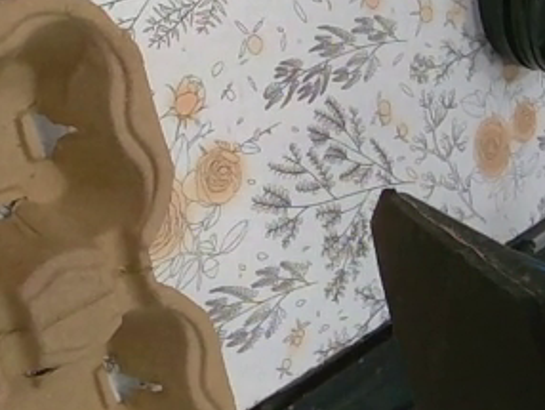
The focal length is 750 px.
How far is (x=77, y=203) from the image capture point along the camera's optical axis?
283mm

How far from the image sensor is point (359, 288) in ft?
1.374

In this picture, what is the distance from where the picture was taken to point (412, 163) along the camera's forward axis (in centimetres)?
44.1

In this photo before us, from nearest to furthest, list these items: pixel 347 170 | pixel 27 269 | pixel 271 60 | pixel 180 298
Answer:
pixel 27 269 → pixel 180 298 → pixel 271 60 → pixel 347 170

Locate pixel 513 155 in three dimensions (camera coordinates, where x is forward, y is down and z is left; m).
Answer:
(0.511, -0.034, -0.155)

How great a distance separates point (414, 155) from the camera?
1.447ft

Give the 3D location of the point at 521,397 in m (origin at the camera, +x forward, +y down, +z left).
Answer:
(0.098, 0.023, -0.030)

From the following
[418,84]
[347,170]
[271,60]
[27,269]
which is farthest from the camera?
[418,84]

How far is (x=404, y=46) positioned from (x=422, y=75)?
0.073ft

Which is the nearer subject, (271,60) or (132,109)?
(132,109)

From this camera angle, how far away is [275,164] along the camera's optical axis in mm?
369

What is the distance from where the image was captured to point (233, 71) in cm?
34.5

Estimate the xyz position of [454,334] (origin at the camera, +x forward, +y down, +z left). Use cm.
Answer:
(11.8, 1.9, -2.6)

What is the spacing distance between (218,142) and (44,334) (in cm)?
13.1

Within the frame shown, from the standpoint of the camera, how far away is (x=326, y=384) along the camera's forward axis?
41.4cm

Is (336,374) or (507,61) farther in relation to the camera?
(507,61)

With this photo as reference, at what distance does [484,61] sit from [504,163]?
68 millimetres

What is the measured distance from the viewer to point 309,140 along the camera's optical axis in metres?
0.383

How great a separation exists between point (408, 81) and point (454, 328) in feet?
1.086

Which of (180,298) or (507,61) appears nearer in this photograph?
(180,298)

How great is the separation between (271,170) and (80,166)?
115 millimetres

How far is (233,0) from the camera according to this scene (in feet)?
1.119

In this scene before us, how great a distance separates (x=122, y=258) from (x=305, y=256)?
0.443ft
